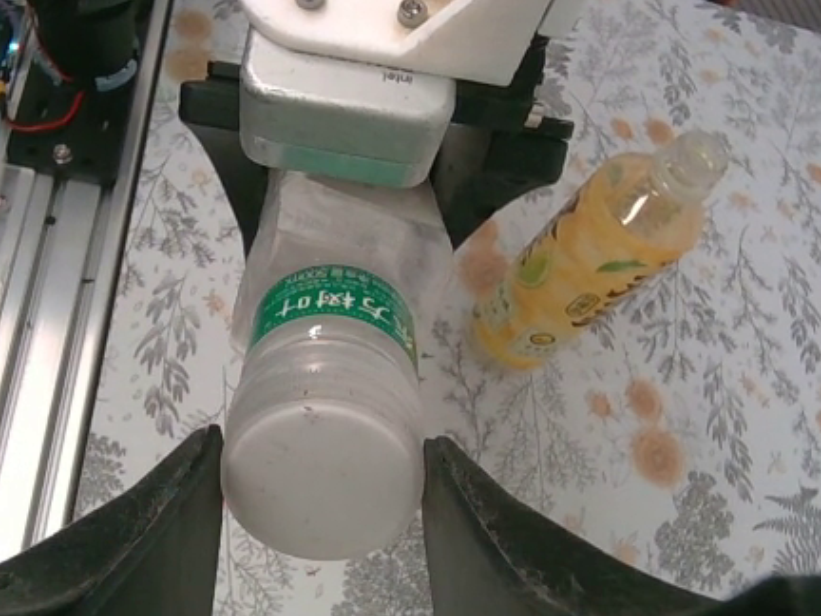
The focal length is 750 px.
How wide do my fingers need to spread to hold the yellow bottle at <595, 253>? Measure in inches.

2.3 inches

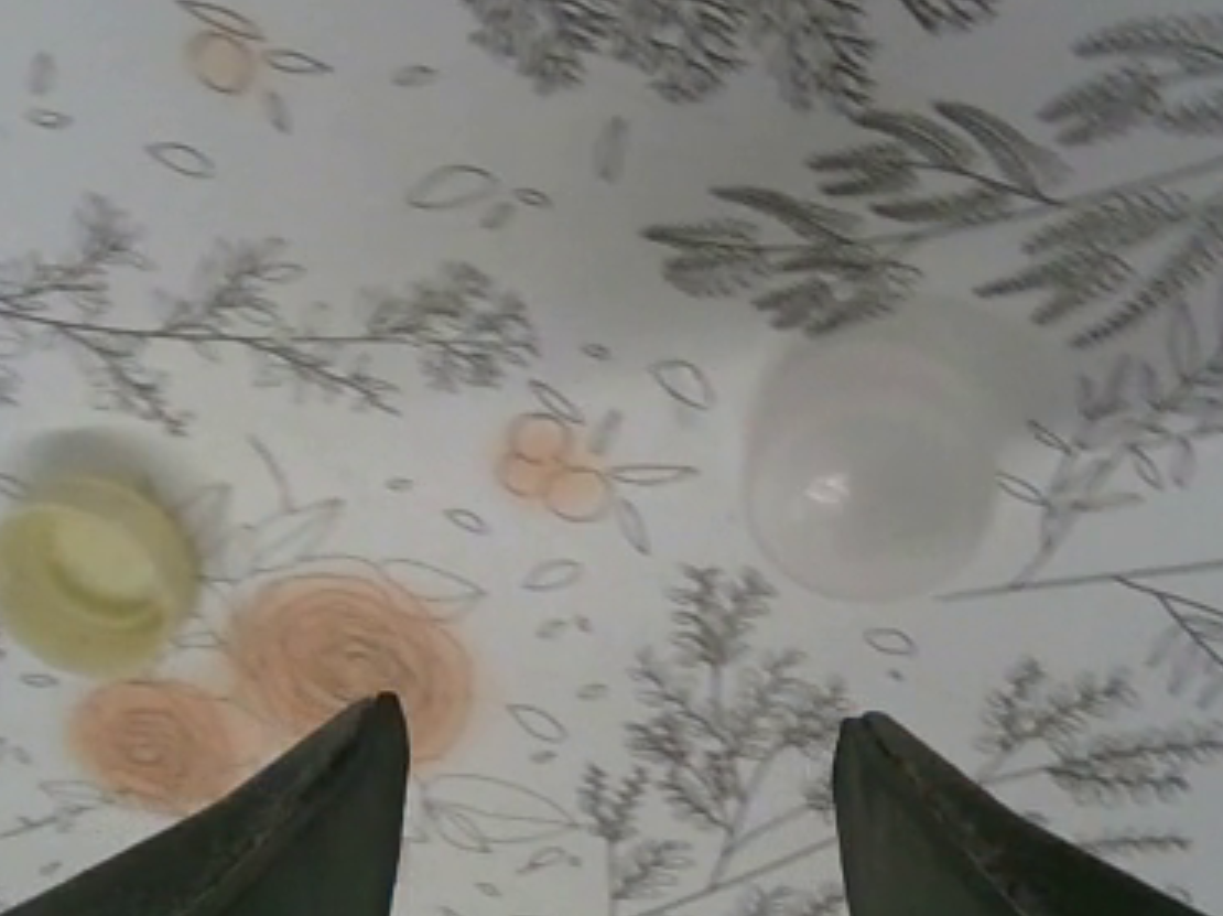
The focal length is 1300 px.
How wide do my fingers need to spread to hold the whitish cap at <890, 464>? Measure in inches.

1.3 inches

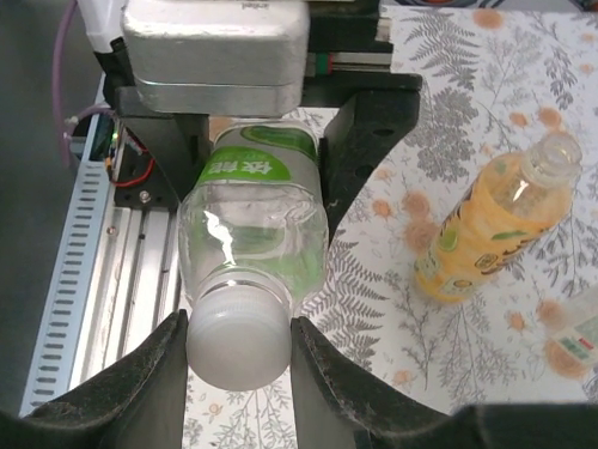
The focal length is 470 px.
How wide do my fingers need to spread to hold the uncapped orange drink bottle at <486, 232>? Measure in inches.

2.3 inches

